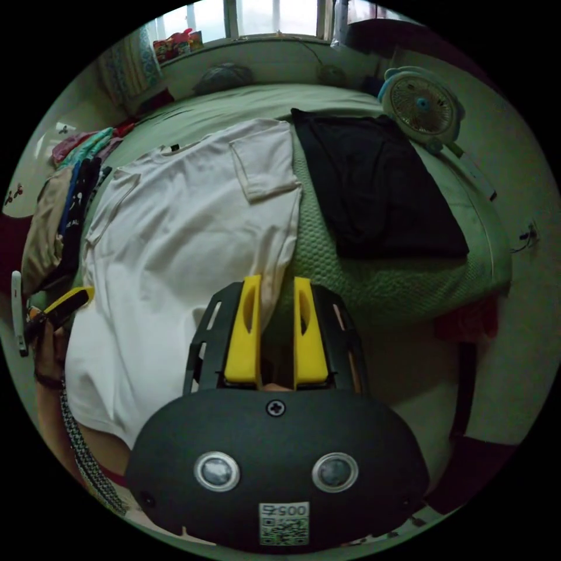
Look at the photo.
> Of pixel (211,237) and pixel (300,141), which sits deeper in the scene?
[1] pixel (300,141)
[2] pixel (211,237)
1
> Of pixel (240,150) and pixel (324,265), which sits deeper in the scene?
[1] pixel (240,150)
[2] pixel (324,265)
1
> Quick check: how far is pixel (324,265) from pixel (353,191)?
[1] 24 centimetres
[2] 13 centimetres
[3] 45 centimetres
2
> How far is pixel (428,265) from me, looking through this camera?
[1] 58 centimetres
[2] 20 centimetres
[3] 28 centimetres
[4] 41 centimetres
2
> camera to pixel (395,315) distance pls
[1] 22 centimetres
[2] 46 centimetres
1
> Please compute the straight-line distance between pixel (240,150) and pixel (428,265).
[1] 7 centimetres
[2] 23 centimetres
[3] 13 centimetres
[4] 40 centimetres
4
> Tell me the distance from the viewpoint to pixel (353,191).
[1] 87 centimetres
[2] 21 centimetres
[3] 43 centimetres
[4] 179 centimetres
2
